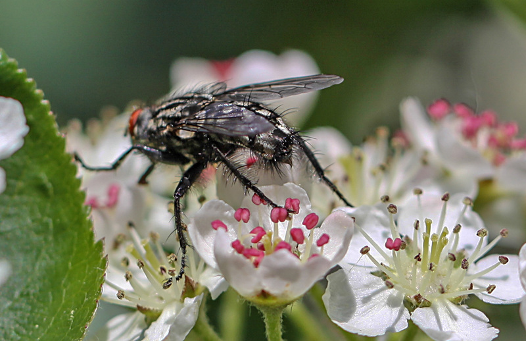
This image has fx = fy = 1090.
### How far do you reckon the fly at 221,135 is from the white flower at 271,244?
1.0 centimeters

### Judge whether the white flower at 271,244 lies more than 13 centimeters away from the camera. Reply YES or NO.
NO

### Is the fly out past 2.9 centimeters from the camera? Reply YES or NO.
YES

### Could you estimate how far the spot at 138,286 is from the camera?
7.1 centimeters

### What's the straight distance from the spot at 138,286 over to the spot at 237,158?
1.1 centimeters

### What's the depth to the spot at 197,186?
7.4 centimeters

